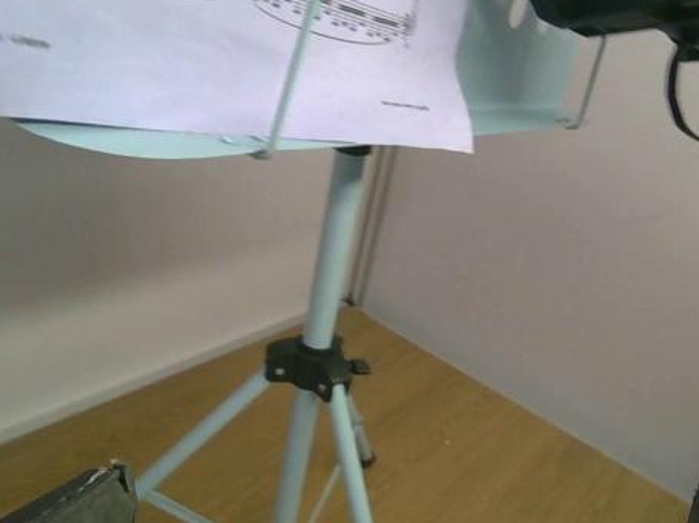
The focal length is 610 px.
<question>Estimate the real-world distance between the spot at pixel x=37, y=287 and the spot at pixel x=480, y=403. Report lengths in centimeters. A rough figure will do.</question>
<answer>Roughly 57 centimeters in a straight line.</answer>
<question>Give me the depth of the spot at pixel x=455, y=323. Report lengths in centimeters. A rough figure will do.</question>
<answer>Somewhere near 97 centimeters.</answer>
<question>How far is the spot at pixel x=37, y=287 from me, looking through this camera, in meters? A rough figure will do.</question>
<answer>Somewhere near 0.64 meters.</answer>
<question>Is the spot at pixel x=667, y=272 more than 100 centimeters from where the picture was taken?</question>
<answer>nope</answer>
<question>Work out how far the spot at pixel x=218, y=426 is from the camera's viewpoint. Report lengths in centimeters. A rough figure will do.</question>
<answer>About 42 centimeters.</answer>
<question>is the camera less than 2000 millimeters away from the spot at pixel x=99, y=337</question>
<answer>yep</answer>
